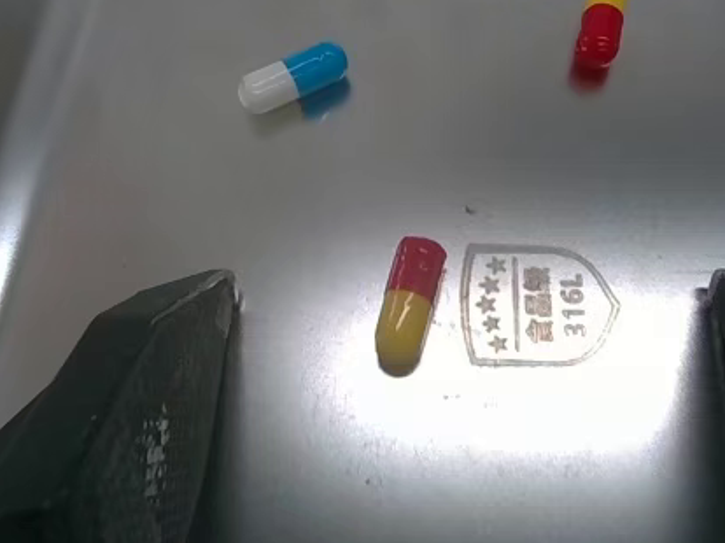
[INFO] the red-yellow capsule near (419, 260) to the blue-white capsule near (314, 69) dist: 3.8 cm.
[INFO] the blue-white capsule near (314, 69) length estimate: 1.9 cm.
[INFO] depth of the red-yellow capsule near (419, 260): 10.1 cm.
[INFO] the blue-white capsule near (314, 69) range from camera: 11.4 cm.
